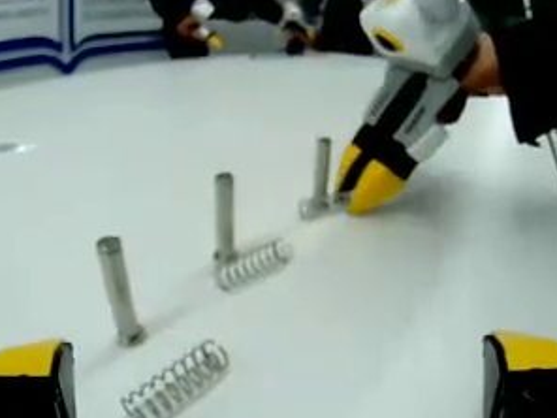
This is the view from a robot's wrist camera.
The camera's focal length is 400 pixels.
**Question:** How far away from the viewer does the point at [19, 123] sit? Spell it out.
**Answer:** Fifty-three centimetres.

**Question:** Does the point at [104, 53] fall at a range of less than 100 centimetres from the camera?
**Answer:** Nope.

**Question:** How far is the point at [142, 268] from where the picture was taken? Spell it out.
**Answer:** Twenty-four centimetres.

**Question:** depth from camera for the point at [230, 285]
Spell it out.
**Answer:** Twenty-four centimetres.

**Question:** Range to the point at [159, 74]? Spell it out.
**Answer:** Ninety-nine centimetres.

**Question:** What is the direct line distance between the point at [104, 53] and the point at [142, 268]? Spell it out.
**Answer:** Two hundred thirty-one centimetres.

